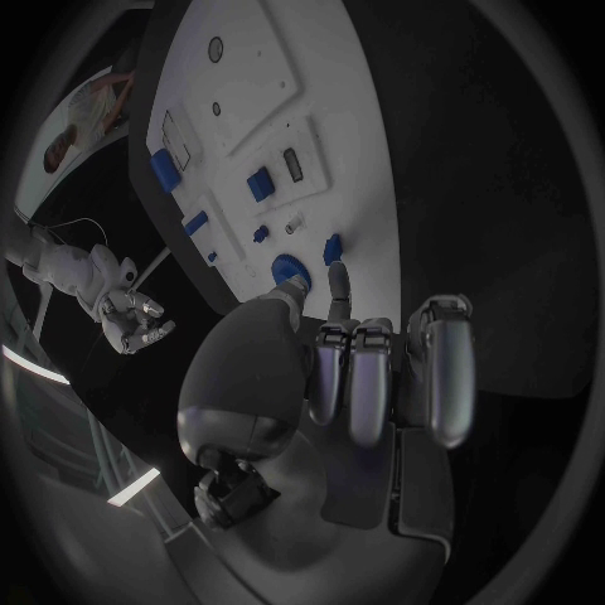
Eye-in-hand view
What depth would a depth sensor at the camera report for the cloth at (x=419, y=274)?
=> I can't spot any cloth.
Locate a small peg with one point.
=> (x=333, y=247)
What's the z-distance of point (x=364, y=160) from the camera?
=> 10.7 cm
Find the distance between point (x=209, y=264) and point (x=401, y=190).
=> 36.6 cm
